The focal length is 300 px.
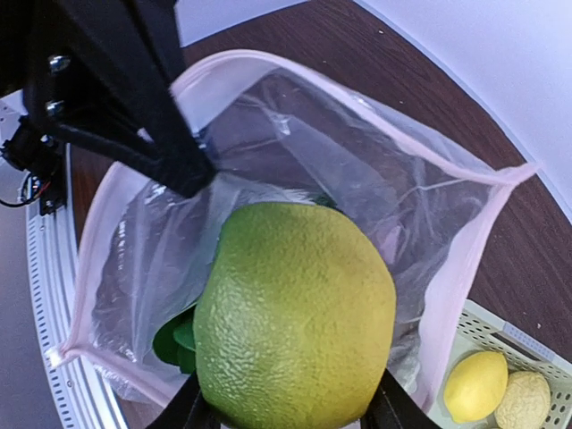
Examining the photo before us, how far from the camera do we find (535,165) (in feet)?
1.24

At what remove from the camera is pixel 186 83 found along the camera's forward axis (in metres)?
0.07

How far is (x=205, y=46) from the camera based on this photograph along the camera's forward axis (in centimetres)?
55.6

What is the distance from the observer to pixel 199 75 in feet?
0.24

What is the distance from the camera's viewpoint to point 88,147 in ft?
0.30

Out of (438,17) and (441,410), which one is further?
(438,17)

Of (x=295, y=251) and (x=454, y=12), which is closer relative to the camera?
(x=295, y=251)

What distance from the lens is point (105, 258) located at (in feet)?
0.38

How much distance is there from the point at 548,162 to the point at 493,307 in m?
0.26

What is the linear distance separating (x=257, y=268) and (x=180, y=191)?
44 millimetres

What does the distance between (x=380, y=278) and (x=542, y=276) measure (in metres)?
0.41

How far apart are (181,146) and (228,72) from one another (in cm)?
2.5

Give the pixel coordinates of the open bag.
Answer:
(357,152)

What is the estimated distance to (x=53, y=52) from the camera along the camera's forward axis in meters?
0.06

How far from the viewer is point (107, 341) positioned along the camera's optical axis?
0.12 meters

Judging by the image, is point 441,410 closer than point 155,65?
No

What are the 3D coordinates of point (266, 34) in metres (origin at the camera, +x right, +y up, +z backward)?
(-0.048, 0.365, -0.548)

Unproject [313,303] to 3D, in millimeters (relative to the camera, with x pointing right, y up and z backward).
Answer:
(5, -19, -61)
